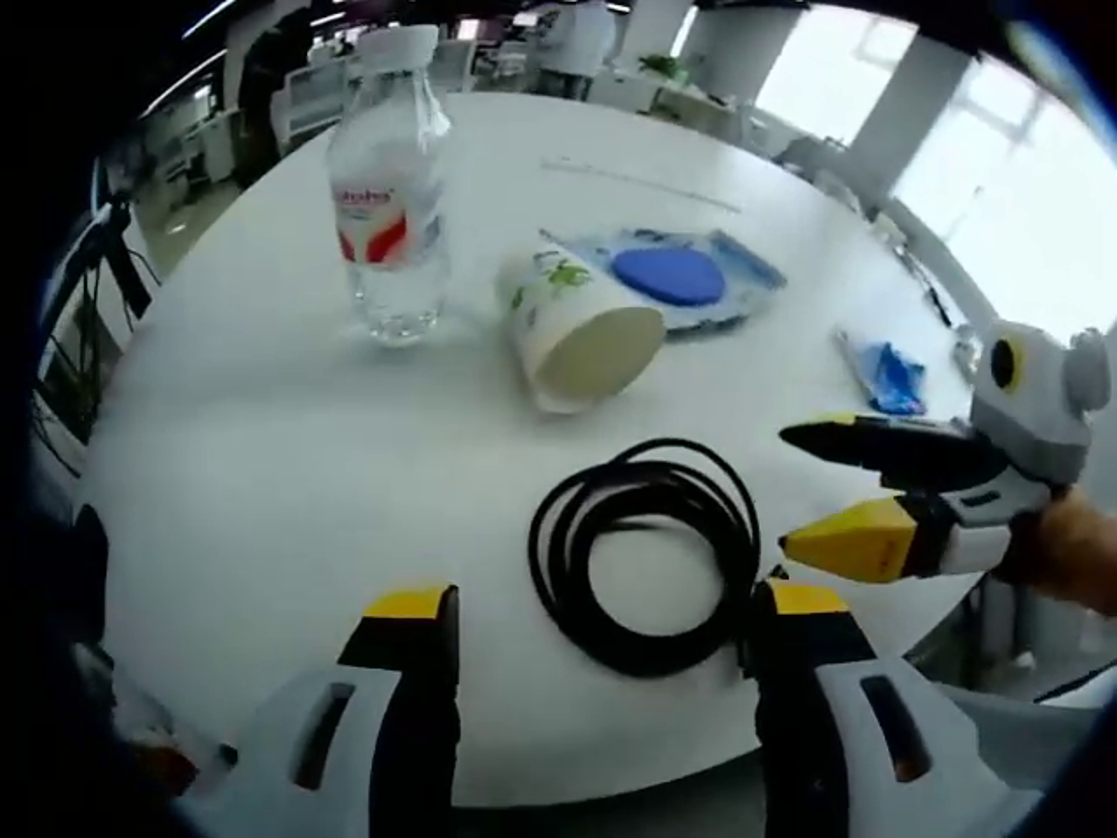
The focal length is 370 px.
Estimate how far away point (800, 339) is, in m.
0.305
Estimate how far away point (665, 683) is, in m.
0.141
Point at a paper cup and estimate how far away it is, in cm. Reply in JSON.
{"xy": [587, 336], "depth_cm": 16.0}
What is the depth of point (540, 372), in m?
0.166
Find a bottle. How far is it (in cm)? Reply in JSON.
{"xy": [386, 147], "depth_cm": 9.5}
